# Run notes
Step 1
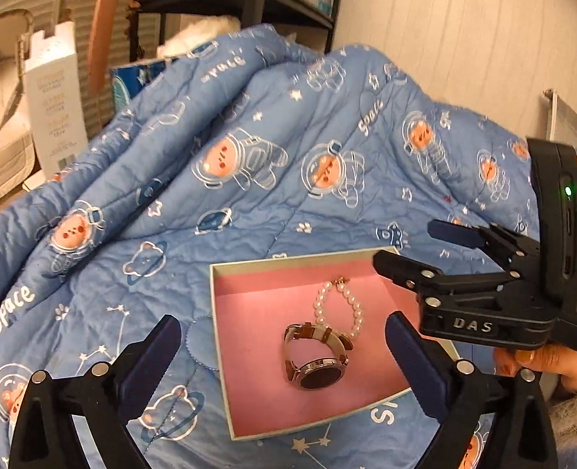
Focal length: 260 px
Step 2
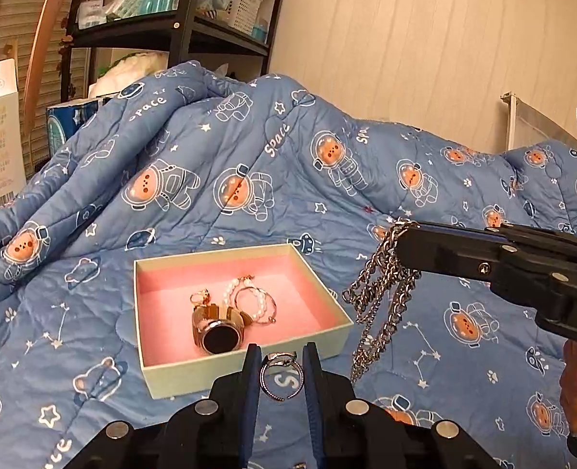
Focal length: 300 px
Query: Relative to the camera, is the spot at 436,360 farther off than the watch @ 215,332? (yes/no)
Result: yes
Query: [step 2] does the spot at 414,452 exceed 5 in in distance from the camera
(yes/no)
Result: no
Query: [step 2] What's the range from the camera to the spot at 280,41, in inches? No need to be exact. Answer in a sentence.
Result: Relative to the camera, the spot at 280,41 sits at a depth of 49 in.
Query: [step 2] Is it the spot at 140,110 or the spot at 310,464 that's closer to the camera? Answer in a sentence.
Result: Comparing the spot at 140,110 and the spot at 310,464, the smaller distance from the camera belongs to the spot at 310,464.
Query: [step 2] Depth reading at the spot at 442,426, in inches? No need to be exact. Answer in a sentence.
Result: The image puts the spot at 442,426 at a depth of 2 in.
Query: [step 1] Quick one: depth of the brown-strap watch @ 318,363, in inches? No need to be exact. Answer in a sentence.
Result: The distance between the lens and the brown-strap watch @ 318,363 is 7 in.
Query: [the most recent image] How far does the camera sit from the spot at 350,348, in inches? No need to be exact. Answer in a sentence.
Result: The distance between the lens and the spot at 350,348 is 12 in.
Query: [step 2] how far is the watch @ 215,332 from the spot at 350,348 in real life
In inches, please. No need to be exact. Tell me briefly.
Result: Straight-line distance, the spot at 350,348 to the watch @ 215,332: 6 in.
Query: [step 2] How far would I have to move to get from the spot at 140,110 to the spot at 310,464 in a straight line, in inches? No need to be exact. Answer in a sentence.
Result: The distance separating the spot at 140,110 and the spot at 310,464 is roughly 21 in.
